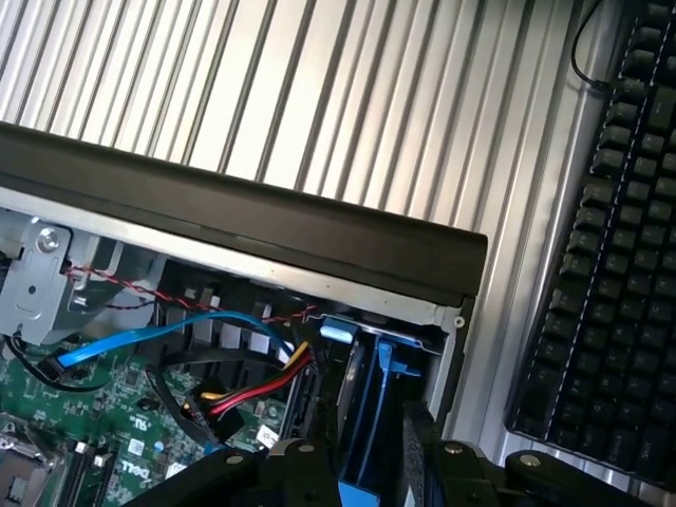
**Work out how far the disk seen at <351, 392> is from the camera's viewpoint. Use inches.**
Around 8.4 inches.

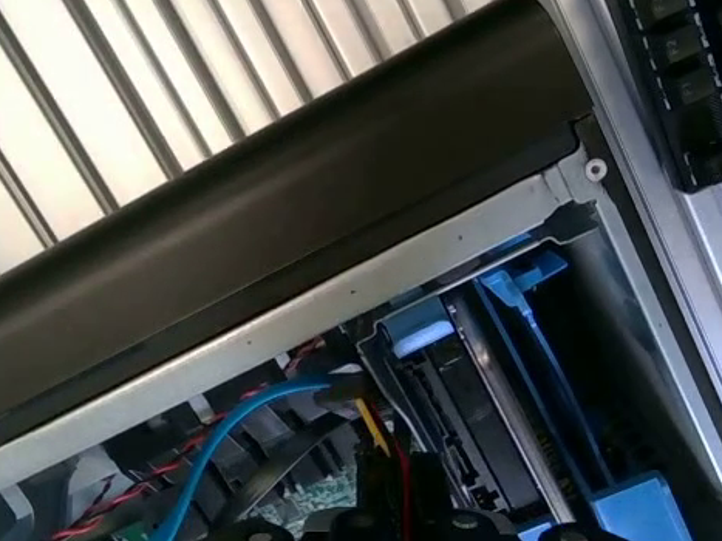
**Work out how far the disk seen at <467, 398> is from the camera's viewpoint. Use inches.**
Around 6.8 inches.

